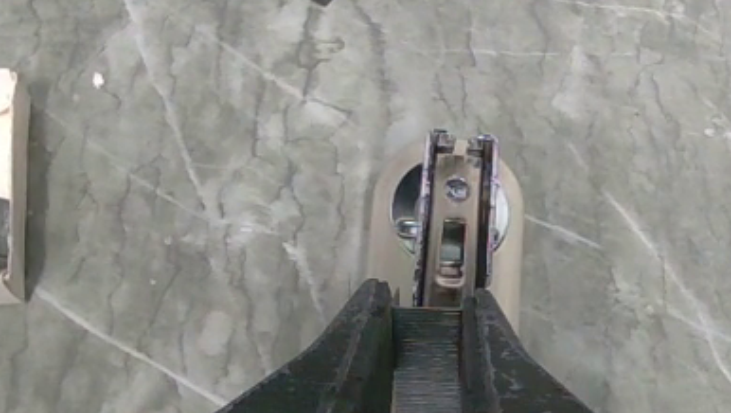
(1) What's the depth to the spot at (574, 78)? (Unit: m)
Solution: 0.218 m or so.
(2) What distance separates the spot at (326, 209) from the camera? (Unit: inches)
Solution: About 8.0 in.
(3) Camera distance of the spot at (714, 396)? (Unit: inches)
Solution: The spot at (714, 396) sits about 7.2 in away.
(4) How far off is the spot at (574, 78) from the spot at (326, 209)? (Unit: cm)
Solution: roughly 7.6 cm
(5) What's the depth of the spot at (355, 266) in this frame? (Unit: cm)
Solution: I'd say 19.7 cm.
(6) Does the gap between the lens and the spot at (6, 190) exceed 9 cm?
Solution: yes
